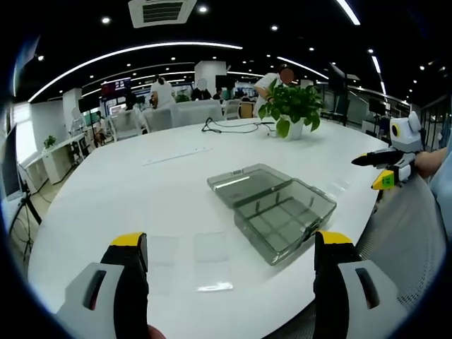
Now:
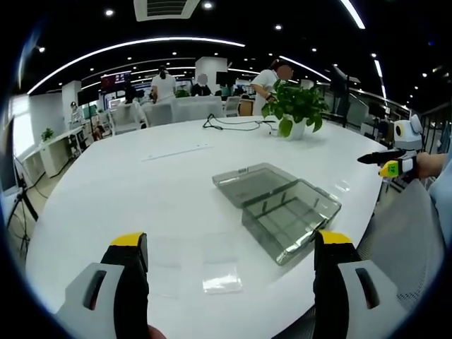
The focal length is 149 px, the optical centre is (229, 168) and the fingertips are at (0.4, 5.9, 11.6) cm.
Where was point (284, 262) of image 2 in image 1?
[277, 262]
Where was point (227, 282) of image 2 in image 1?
[220, 281]
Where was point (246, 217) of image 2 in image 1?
[239, 217]
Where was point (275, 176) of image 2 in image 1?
[269, 176]
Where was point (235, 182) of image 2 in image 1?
[229, 183]
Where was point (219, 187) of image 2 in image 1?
[213, 189]
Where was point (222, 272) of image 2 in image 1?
[216, 271]
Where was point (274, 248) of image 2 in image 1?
[264, 248]
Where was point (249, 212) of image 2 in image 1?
[240, 213]
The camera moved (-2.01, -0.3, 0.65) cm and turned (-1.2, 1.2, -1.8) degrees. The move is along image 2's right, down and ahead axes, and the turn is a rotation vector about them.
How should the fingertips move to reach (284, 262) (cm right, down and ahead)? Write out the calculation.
In image 1: (277, 262)
Lens distortion: too large to triangulate
Estimated depth ≈ 17.4 cm
Right of the camera ≈ 8.0 cm
Down from the camera ≈ 13.6 cm
From the fingertips = (right, down, depth) − fingertips = (8.0, 13.6, 17.4) − (0.4, 5.9, 11.6) = (7.6, 7.7, 5.8) cm
Between the fingers? no
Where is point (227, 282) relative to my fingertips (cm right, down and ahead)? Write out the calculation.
In image 1: (220, 281)
Lens distortion: too large to triangulate
Estimated depth ≈ 15.8 cm
Right of the camera ≈ -0.2 cm
Down from the camera ≈ 15.3 cm
From the fingertips = (right, down, depth) − fingertips = (-0.2, 15.3, 15.8) − (0.4, 5.9, 11.6) = (-0.6, 9.4, 4.2) cm
Between the fingers? no
